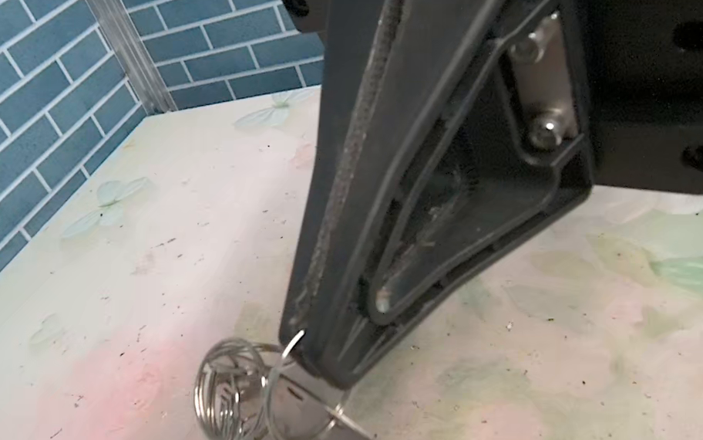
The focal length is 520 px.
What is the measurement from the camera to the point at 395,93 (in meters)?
0.091

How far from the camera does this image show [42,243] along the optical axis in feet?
1.854

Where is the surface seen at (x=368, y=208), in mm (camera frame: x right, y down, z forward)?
(2, -2, 88)

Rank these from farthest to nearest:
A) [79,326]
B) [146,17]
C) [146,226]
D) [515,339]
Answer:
1. [146,17]
2. [146,226]
3. [79,326]
4. [515,339]

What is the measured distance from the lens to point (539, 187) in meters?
0.115

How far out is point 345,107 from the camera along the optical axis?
0.095 m

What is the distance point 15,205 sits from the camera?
60.5cm

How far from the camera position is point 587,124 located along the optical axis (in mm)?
113

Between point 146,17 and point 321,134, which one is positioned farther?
point 146,17

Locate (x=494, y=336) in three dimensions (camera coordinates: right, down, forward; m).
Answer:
(0.084, 0.066, 0.317)

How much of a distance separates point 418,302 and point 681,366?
0.238 metres

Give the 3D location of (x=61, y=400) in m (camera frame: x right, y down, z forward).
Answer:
(-0.222, 0.128, 0.379)

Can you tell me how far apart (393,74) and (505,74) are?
25mm

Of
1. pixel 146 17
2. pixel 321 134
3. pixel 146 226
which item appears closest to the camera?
pixel 321 134

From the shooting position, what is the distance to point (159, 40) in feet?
2.461

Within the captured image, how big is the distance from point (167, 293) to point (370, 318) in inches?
15.04

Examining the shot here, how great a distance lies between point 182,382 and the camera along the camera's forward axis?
1.174ft

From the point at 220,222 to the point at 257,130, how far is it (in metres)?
0.155

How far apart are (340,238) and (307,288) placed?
10mm

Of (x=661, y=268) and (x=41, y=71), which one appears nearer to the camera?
(x=661, y=268)

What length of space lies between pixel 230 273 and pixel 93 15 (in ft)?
1.662

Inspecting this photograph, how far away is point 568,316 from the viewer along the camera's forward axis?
1.032 ft

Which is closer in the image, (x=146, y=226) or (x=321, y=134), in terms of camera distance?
(x=321, y=134)
